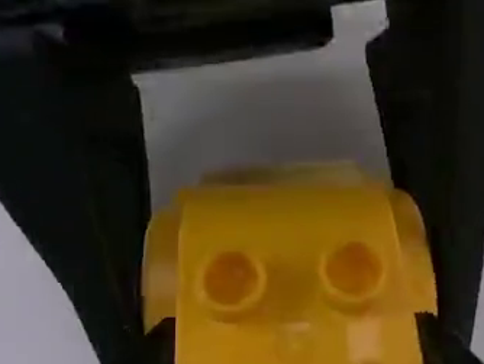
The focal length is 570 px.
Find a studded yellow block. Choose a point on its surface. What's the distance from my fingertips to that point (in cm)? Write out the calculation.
Where the fingertips would meet: at (300, 348), depth ~ 9.5 cm
Studded yellow block: at (291, 279), depth ~ 7.9 cm
Forward = object depth - fingertip depth = 7.9 - 9.5 = -1.6 cm
Right of the fingertips ~ -0.1 cm
Down from the fingertips ~ -1.5 cm
Total distance = sqrt(forward**2 + right**2 + down**2) = sqrt((-1.6)**2 + (-0.1)**2 + (-1.5)**2) = 2.2 cm
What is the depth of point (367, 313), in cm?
7.7
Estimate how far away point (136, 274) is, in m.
0.105
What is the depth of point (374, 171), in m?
0.157
